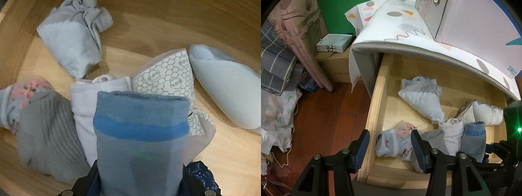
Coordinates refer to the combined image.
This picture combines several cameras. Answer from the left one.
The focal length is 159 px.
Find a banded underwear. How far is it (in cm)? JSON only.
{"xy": [141, 149], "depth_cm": 7.9}
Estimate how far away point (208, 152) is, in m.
0.199
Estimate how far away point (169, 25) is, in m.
0.196
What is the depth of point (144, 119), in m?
0.076
